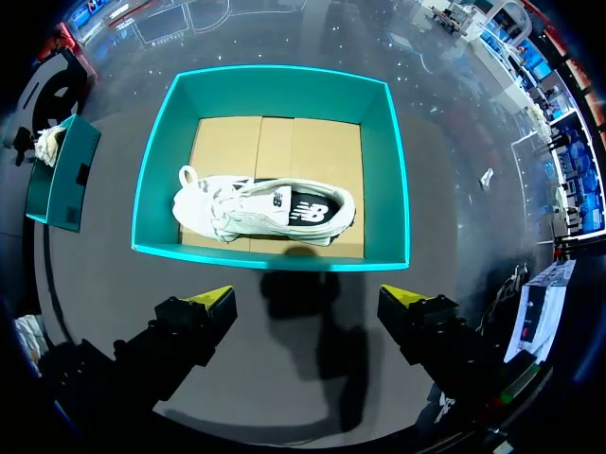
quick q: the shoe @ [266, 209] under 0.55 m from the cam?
Yes.
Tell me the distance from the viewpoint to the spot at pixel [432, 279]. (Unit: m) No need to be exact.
About 0.38 m.
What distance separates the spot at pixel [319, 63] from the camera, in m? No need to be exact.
About 0.42 m.
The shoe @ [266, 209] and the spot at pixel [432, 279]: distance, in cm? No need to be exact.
About 39 cm.
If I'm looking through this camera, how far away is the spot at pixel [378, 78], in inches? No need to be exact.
About 17 in.
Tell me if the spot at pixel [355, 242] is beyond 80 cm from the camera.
No.
